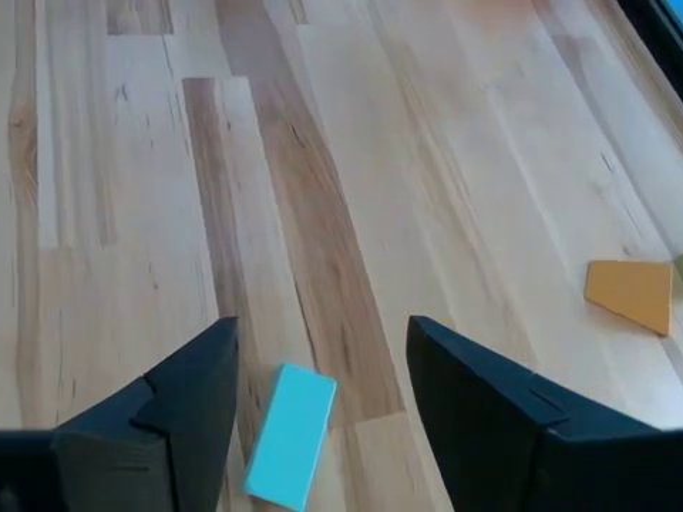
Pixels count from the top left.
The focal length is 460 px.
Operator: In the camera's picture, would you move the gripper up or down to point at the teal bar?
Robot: Down.
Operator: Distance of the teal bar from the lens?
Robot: About 21.6 centimeters.
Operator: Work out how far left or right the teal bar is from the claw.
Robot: 0.8 centimeters to the left.
